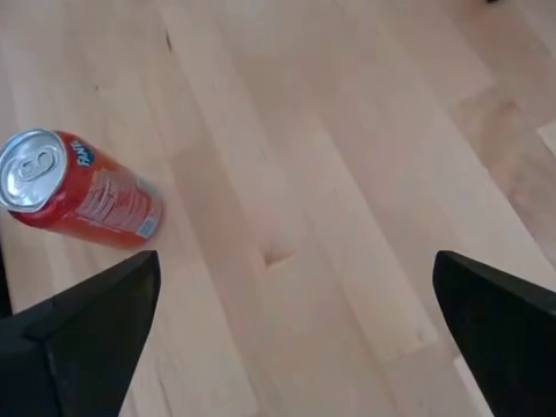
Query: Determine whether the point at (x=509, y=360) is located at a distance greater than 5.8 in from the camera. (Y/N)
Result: N
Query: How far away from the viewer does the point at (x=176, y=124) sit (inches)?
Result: 14.0
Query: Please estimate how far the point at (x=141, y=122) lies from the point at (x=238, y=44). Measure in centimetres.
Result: 12.1
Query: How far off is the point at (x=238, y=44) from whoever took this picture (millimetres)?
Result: 367
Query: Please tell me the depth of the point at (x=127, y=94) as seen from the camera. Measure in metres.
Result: 0.376
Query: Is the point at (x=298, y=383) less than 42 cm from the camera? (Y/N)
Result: Y
